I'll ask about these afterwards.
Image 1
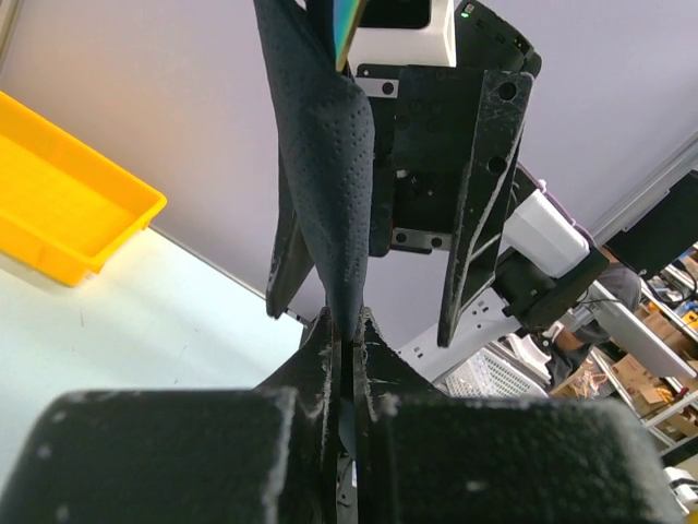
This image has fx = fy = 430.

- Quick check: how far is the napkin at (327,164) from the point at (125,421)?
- 0.071 meters
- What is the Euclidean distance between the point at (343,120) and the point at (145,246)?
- 0.715 meters
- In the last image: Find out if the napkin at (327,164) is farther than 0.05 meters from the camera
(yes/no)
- yes
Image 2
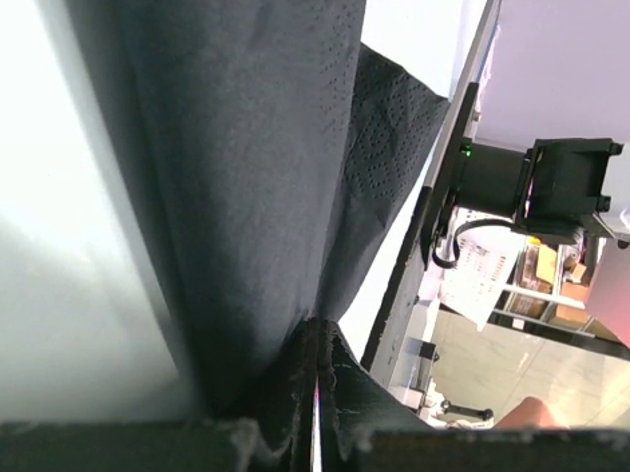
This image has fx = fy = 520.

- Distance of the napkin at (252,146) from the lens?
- 0.086 meters
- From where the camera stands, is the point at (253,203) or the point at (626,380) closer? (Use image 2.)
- the point at (253,203)
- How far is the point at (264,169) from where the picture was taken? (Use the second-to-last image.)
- 0.788 meters
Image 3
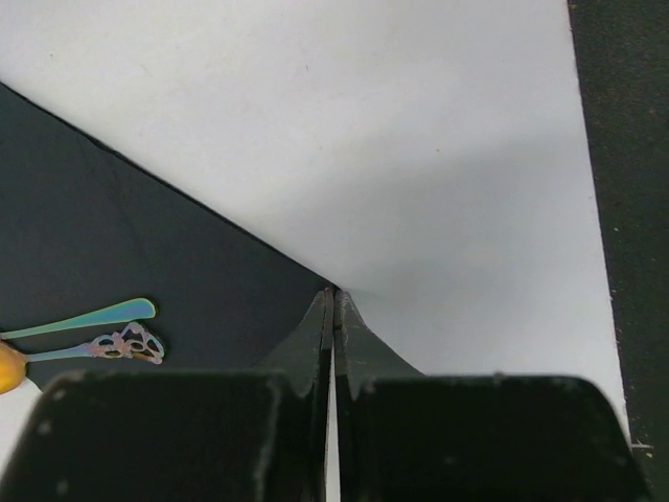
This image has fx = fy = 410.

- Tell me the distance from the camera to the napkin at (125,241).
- 0.184 meters
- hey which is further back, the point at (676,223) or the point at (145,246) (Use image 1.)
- the point at (676,223)
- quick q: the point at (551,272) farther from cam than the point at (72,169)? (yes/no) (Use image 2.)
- yes
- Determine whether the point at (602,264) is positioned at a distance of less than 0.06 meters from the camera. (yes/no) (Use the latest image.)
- no
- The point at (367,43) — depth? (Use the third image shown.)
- 0.116 meters
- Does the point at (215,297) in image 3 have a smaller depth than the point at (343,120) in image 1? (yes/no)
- no
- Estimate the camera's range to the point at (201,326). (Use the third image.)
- 0.186 meters
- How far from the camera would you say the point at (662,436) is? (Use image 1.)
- 3.748 meters
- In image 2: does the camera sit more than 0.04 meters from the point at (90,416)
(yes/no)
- yes
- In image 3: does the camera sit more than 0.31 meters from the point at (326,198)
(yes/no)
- no
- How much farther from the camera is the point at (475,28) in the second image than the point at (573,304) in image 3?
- 0.370 meters
